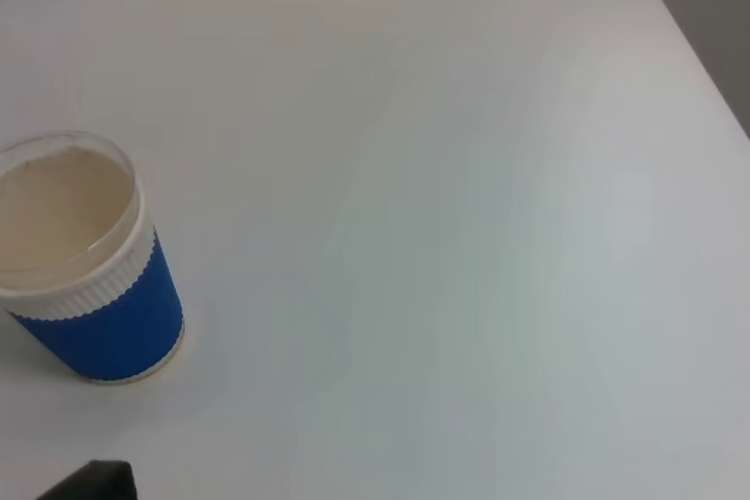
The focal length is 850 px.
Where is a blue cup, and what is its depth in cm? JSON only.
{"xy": [100, 300], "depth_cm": 34.9}
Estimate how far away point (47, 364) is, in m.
0.416
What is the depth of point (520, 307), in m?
0.430
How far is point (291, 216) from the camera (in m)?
0.471
